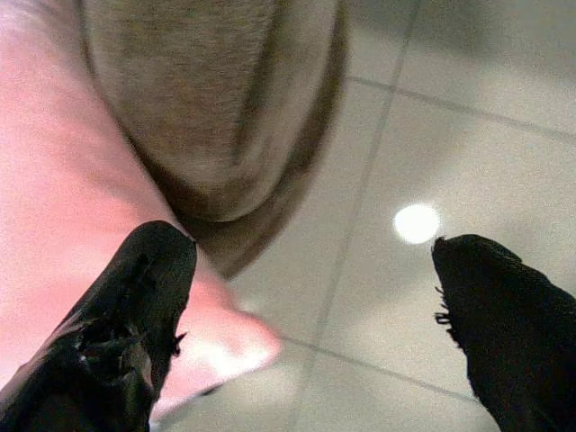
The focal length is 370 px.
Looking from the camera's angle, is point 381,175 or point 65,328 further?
point 381,175

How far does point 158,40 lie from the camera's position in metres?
0.17

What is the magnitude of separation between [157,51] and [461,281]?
162 millimetres

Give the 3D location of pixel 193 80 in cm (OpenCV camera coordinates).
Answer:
(-4.6, -6.6, 18.2)

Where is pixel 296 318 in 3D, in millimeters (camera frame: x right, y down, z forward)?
(19, 205, 712)

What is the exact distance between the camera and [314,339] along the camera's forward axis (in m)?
0.71

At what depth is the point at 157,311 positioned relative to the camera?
7.4cm

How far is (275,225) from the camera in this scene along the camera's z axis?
45.7 centimetres

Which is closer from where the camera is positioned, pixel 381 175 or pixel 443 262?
pixel 443 262

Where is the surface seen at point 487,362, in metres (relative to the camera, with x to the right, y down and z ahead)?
(0.042, 0.031, 0.076)

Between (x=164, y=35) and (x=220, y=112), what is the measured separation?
0.04m

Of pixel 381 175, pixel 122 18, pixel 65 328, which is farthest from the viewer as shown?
pixel 381 175

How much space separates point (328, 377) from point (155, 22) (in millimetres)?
682

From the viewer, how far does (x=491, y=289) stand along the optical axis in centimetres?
7.8

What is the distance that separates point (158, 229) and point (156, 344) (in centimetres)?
2.9

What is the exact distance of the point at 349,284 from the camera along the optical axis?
2.340 feet

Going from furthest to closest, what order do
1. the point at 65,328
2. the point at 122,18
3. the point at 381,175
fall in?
the point at 381,175, the point at 122,18, the point at 65,328

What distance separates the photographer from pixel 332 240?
0.72m

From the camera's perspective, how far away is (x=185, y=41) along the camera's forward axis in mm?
167

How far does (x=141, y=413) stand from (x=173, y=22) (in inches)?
6.18

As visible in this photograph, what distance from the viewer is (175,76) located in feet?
0.59

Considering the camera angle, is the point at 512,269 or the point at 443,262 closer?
the point at 512,269

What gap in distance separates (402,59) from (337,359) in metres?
0.63
